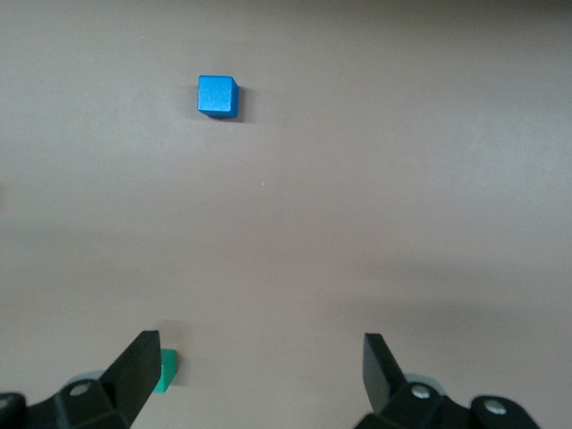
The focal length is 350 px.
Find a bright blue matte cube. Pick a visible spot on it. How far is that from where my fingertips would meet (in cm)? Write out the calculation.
Where the fingertips would meet: pixel (265, 341), depth ≈ 16.4 cm
Bright blue matte cube: pixel (217, 100), depth ≈ 49.3 cm
Ahead = object depth − fingertip depth = 49.3 − 16.4 = 32.9 cm
Right of the fingertips ≈ -9.0 cm
Down from the fingertips ≈ -22.5 cm
Straight-line distance = √(ahead² + right² + down²) = √(32.9² + (-9.0)² + (-22.5)²) = 40.9 cm
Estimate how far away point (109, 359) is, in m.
0.598
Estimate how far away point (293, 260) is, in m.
0.563
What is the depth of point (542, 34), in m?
0.505
